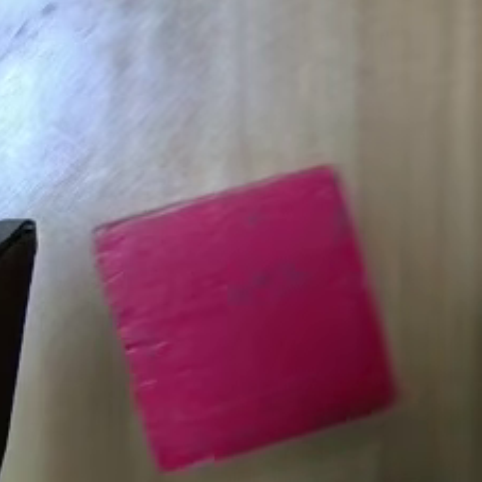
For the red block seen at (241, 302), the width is 1.9 inches.
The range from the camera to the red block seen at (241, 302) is 6.5 inches.
